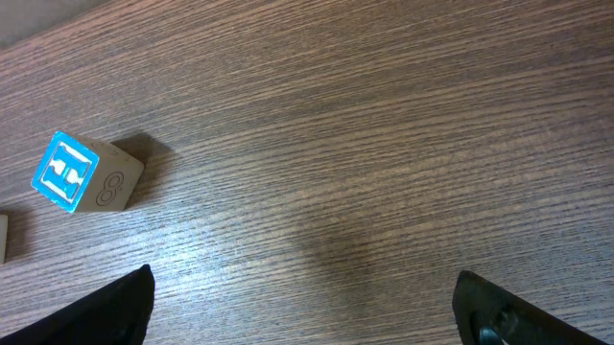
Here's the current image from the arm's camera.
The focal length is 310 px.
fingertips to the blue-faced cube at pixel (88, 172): 0.114 meters
